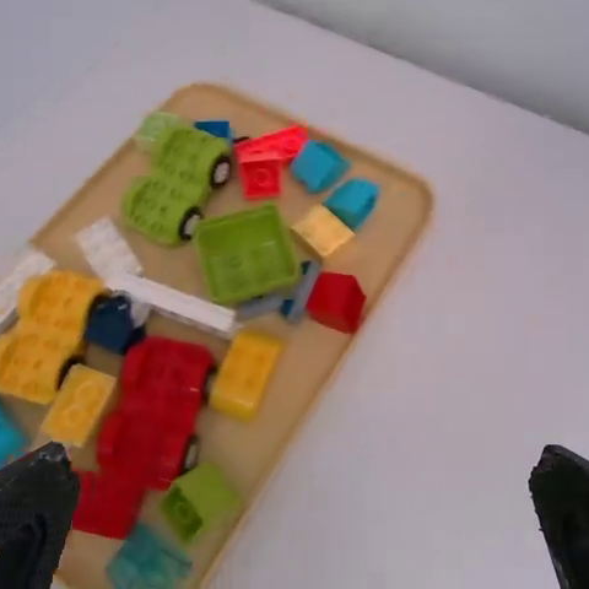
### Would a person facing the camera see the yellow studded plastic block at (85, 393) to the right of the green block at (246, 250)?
yes

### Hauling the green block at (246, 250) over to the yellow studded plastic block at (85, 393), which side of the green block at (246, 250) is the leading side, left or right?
left

